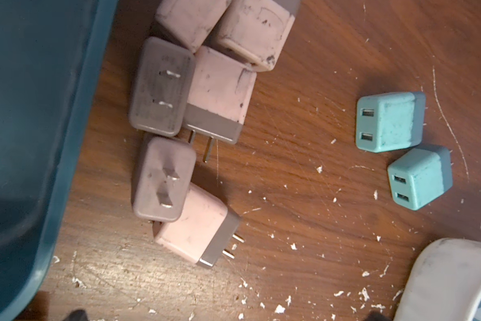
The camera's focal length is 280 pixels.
If the end effector travels 10 cm straight along where it's pointed, does it stop short of the plug at <198, 236>?
no
can u tell if the plug at <198, 236> is left or right of gripper
From what I can see, left.
